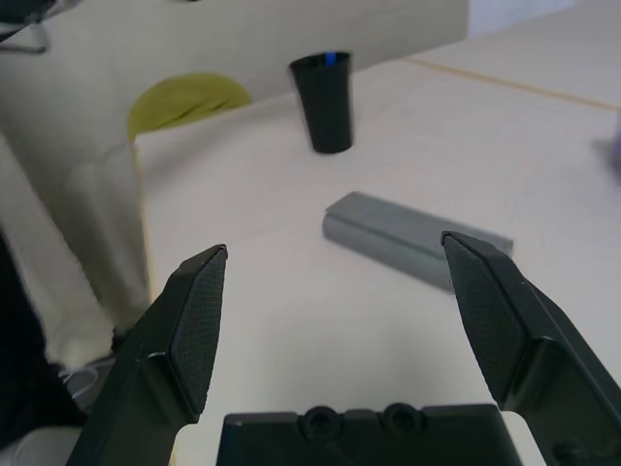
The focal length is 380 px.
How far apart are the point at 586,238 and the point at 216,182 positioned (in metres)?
0.399

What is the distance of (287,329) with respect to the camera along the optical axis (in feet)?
0.946

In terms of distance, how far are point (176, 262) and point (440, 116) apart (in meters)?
0.415

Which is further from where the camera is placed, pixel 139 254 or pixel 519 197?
pixel 139 254

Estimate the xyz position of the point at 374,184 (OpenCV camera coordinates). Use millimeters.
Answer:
(76, -53, 427)

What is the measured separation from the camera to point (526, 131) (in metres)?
0.472

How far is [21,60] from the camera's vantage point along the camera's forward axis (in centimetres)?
87.7

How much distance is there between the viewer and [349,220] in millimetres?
335

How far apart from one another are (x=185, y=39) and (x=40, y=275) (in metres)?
0.765

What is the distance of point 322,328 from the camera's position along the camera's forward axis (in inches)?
11.19

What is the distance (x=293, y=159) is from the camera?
0.511m

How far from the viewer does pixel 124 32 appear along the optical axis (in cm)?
91.5

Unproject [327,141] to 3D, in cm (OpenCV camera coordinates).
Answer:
(2.8, -11.9, 49.5)

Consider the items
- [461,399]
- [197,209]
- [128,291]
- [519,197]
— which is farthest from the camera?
[128,291]

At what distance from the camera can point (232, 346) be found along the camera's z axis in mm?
284

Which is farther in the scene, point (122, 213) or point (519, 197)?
point (122, 213)

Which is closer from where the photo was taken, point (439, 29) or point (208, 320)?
point (208, 320)

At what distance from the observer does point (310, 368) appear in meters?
0.260

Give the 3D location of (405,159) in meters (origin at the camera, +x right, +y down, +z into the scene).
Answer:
(0.121, -0.089, 0.463)

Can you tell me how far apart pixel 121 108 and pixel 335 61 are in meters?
0.736

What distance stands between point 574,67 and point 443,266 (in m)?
0.549

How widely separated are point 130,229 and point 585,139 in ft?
3.673

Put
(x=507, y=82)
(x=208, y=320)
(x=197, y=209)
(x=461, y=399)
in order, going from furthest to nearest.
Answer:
(x=507, y=82), (x=197, y=209), (x=461, y=399), (x=208, y=320)
